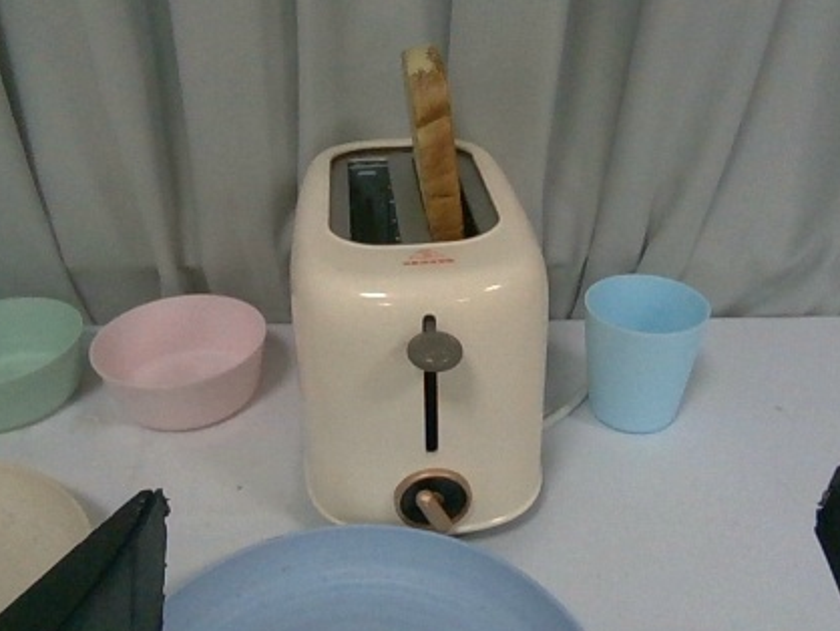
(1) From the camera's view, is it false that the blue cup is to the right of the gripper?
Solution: no
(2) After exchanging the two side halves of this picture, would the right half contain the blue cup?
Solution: no
